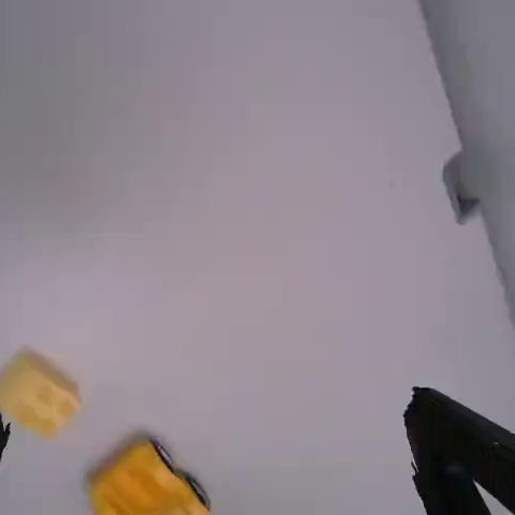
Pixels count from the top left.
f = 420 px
[INFO] the yellow brick grasp width (centimeters): 5.4
